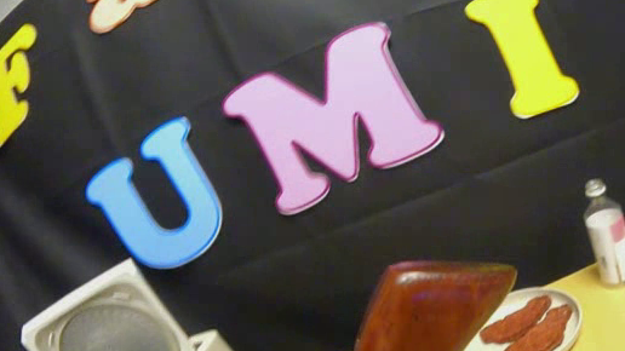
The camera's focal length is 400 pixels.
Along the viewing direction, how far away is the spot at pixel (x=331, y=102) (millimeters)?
Approx. 720 mm

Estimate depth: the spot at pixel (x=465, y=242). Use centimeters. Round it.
Approx. 70 cm

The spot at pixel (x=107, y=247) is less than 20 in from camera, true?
No

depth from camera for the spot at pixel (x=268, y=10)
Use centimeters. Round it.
Approx. 72 cm

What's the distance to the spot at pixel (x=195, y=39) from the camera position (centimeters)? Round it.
Approx. 75 cm

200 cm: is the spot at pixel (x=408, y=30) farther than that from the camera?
No

